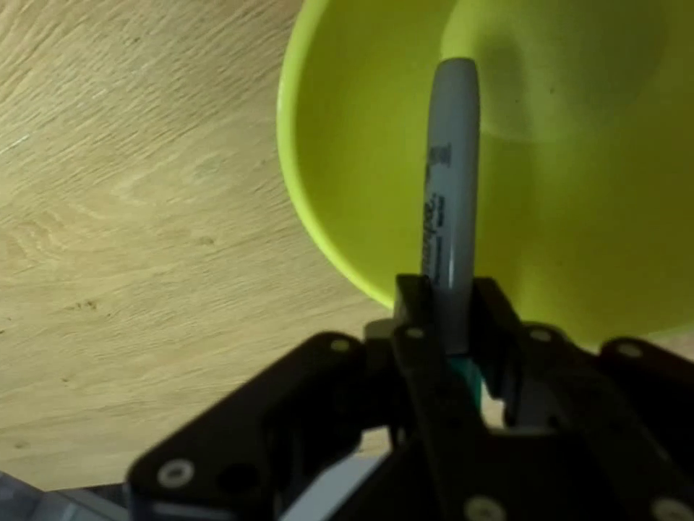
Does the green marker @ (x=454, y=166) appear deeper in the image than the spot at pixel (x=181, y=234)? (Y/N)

N.

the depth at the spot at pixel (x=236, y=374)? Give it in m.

0.406 m.

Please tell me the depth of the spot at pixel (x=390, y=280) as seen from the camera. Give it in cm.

18.7 cm.

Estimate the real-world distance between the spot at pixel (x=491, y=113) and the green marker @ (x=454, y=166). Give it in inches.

3.0 in.

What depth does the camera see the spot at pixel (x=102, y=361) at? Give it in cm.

42.7 cm.

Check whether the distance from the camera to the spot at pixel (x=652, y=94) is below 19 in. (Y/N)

Y.

